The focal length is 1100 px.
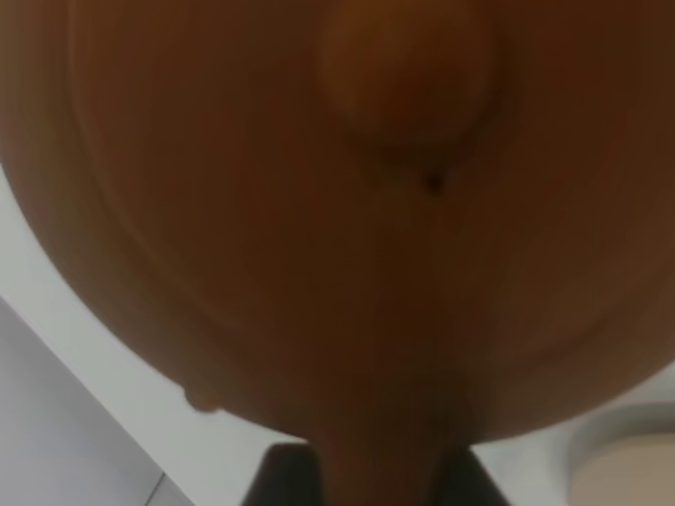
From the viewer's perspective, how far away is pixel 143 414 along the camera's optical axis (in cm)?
42.8

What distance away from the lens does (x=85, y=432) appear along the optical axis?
1.420ft

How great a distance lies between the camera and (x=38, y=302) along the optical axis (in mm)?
398

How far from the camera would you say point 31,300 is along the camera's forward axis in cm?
39.9

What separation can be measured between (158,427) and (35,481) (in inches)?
1.92

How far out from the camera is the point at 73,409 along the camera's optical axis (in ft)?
1.405

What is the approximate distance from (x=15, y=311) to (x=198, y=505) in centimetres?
11.8

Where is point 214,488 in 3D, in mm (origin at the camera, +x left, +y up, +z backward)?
(50, -96, -454)

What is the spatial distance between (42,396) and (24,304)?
3.9cm

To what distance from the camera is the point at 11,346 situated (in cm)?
40.8

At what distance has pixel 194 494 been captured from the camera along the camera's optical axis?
459mm

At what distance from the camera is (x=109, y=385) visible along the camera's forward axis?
1.379 ft

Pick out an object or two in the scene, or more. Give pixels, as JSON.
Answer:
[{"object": "brown teapot", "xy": [413, 89]}]

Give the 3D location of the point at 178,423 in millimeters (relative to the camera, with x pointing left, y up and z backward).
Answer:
(61, -65, -426)
